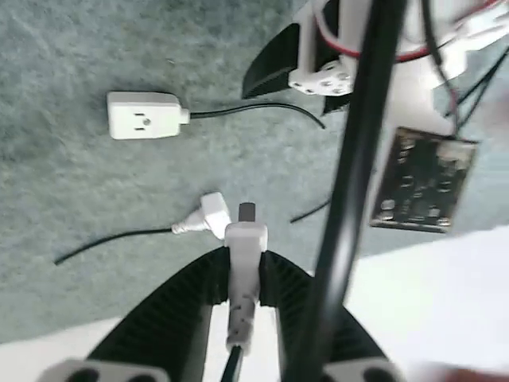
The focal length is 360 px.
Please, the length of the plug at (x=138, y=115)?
5.9 cm
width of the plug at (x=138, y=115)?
3.3 cm
